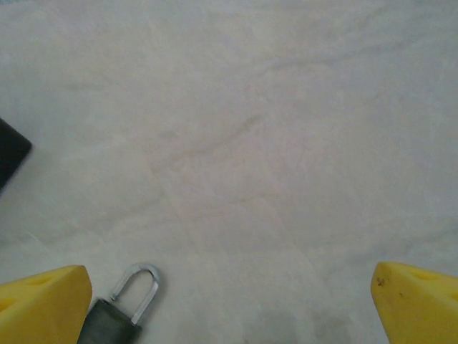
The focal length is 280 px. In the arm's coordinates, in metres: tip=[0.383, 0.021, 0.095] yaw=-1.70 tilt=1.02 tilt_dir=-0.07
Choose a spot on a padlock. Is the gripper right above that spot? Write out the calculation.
Padlock: pixel (118, 312)
Going straight down, the gripper lands at: (244, 307)
Offset right in the image ≈ -0.072 m
Offset up in the image ≈ -0.002 m
Image right, in the arm's axes = (cos(yaw), sin(yaw)) = (cos(-1.70), sin(-1.70)) = (-0.129, -0.992)
Image up, in the arm's axes = (-sin(yaw), cos(yaw)) = (0.992, -0.129)
Move = offset right × image right + offset up × image up = -0.072 × (-0.129, -0.992) + (-0.002) × (0.992, -0.129) = (0.007, 0.072) m
Target = tip + move = (0.383, 0.021) + (0.007, 0.072) = (0.390, 0.093) m
Distance to move = √(0.007² + 0.072²) = 0.072 m
Lined up (within 0.02 m)? 0.072 ≥ 0.02, so no
